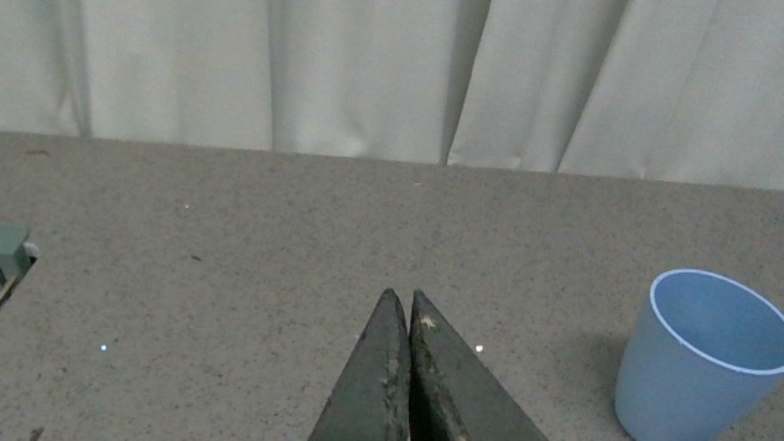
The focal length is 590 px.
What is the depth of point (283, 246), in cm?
52.6
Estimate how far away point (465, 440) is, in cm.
6.5
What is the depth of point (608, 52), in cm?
57.5
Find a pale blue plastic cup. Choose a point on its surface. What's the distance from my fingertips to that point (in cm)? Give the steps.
Where the fingertips would meet: pixel (393, 316), depth: about 10.2 cm
Pale blue plastic cup: pixel (731, 330), depth: about 36.8 cm
Ahead = object depth - fingertip depth = 36.8 - 10.2 = 26.6 cm
Right of the fingertips: about 23.9 cm
Down from the fingertips: about 6.6 cm
Distance = sqrt(ahead^2 + right^2 + down^2) = sqrt(26.6^2 + 23.9^2 + 6.6^2) = 36.4 cm
